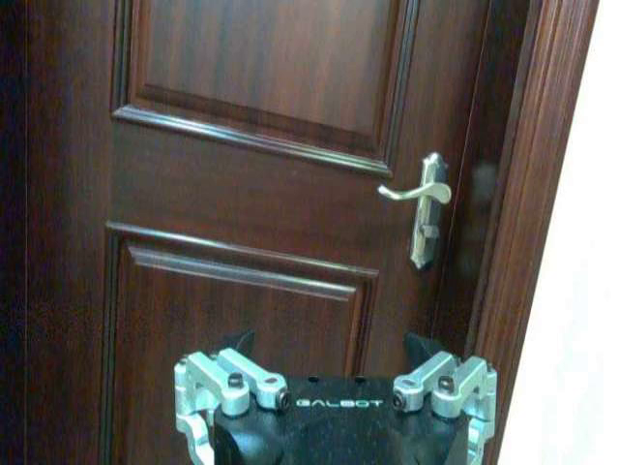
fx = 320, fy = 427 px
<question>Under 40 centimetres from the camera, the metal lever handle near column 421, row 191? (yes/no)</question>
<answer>no</answer>
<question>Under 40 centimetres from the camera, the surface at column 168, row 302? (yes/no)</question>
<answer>no</answer>
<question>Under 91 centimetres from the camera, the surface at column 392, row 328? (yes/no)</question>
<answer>yes</answer>
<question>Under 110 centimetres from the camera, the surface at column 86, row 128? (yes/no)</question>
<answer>yes</answer>
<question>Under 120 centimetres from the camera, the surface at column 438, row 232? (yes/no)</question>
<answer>yes</answer>
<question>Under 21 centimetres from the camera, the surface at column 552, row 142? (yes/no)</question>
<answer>no</answer>
